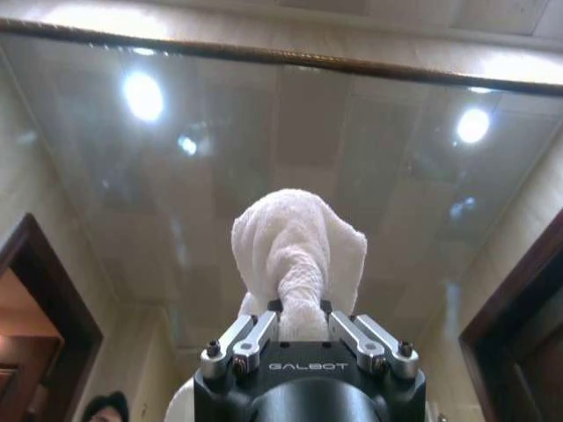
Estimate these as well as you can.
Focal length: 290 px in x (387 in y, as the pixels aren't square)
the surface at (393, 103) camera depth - 44 in
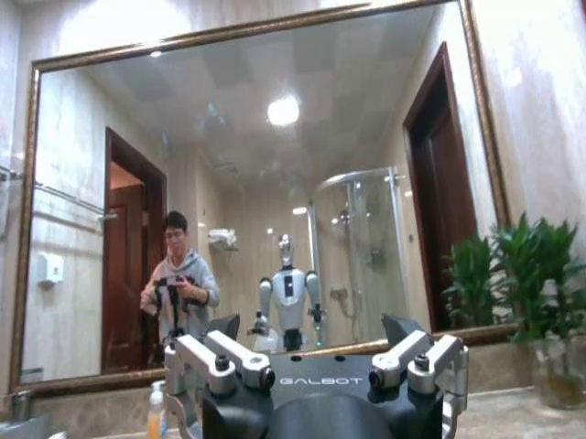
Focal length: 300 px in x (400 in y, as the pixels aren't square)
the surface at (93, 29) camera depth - 55 in
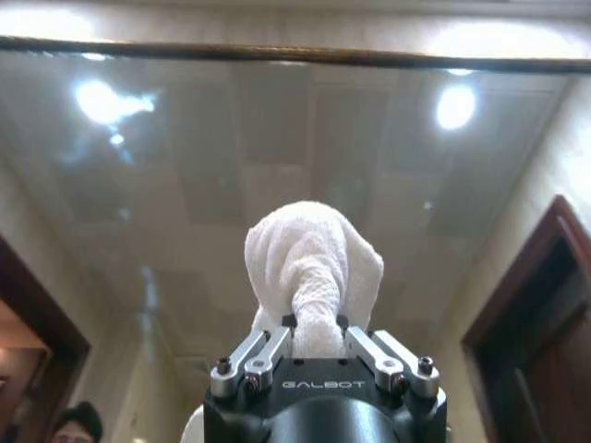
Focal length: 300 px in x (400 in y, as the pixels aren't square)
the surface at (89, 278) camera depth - 67 in
